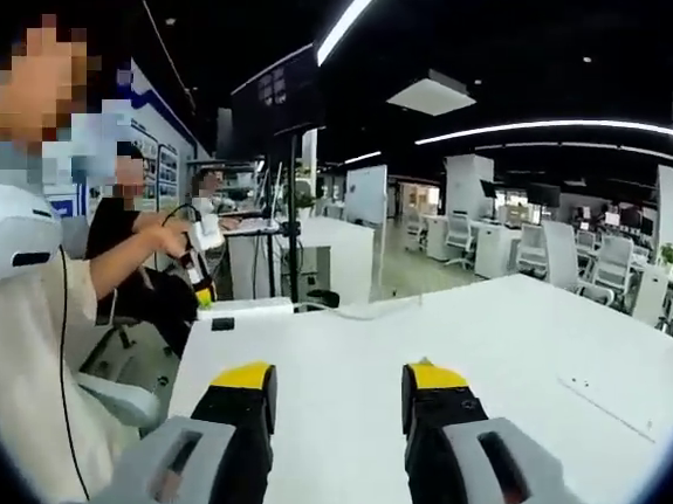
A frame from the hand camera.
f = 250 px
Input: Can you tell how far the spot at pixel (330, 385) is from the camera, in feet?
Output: 1.0 ft
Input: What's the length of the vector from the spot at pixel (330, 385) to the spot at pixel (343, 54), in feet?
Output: 10.6 ft
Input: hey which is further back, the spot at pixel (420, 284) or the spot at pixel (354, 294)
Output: The spot at pixel (420, 284)
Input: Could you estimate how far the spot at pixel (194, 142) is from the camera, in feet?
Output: 15.3 ft
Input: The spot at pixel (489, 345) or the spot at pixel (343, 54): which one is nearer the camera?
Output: The spot at pixel (489, 345)
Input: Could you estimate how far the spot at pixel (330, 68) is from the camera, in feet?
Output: 8.6 ft
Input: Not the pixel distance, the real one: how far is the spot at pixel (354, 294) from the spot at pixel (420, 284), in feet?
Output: 3.7 ft
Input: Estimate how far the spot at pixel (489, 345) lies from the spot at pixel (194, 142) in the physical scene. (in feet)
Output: 20.5 ft
